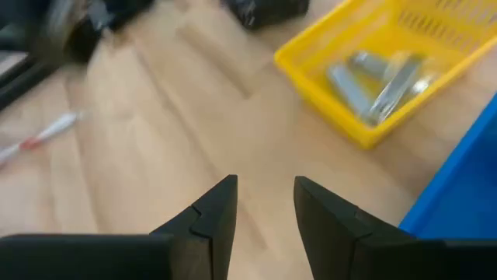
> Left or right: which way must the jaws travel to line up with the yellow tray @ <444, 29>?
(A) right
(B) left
A
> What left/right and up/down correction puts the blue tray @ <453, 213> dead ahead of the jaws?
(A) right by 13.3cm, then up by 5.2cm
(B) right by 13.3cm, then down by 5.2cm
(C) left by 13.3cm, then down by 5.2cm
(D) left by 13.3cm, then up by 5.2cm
B
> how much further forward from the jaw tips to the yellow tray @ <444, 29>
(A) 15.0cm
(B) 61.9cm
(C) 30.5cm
A
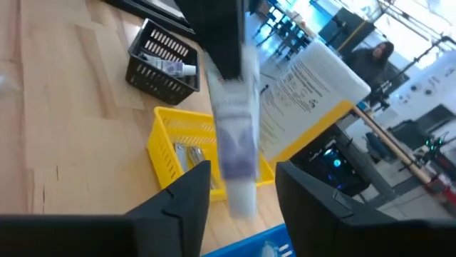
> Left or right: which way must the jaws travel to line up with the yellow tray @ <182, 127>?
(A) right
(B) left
B
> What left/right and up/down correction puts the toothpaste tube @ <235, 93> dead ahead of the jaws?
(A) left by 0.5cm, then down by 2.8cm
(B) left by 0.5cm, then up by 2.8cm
B
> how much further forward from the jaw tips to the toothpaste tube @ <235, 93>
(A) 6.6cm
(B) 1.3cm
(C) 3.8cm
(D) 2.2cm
C
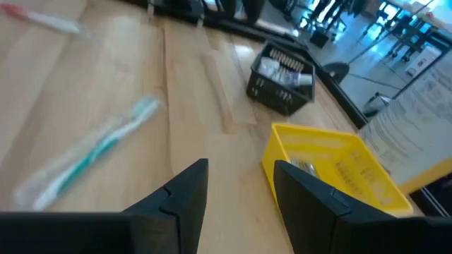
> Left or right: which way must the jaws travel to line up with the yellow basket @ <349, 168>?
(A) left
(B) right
B
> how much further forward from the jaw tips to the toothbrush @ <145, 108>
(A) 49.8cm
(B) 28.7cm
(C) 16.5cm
C
